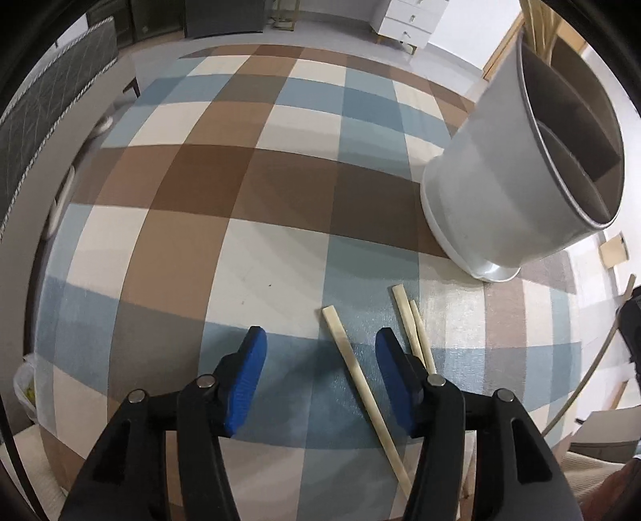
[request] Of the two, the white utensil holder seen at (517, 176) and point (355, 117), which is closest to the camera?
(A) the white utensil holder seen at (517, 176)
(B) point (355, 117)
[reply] A
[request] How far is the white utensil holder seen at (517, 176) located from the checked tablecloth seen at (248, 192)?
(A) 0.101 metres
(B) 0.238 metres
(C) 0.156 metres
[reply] C
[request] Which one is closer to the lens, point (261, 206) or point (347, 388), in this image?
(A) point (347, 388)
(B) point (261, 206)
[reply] A
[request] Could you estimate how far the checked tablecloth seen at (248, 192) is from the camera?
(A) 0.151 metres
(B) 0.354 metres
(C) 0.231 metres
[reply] A
